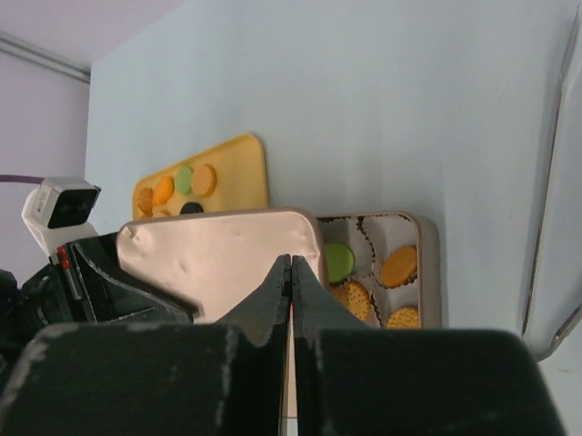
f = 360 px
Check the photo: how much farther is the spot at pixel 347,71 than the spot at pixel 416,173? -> Roughly 5.4 cm.
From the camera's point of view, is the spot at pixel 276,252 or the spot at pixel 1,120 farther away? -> The spot at pixel 1,120.
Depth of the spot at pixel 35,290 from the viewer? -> Roughly 31.7 cm.
